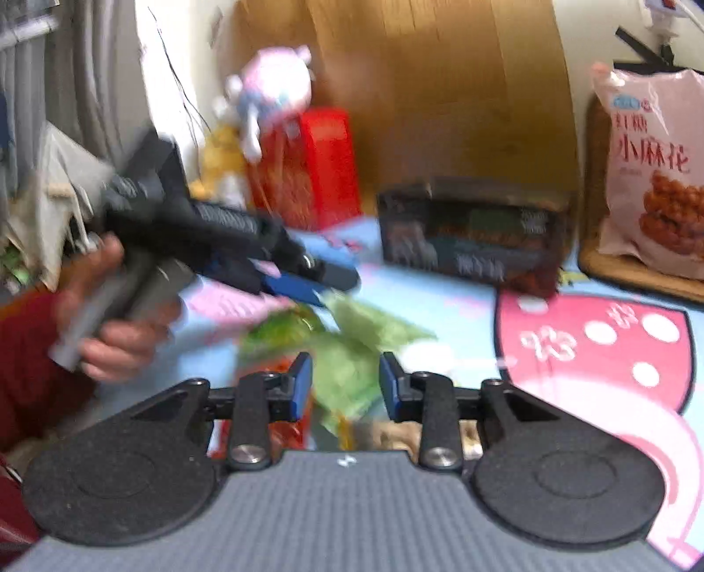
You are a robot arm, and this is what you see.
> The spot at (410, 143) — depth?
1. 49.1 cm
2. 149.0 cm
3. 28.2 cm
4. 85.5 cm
1.
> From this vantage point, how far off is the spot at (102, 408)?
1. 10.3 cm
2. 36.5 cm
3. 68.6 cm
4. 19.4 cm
4.
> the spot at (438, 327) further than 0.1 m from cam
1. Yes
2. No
1.
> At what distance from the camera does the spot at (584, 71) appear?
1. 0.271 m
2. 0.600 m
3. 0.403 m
1.
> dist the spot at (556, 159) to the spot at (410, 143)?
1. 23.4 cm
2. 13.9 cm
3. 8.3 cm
1.
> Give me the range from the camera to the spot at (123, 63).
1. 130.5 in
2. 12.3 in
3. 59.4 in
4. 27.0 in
4.
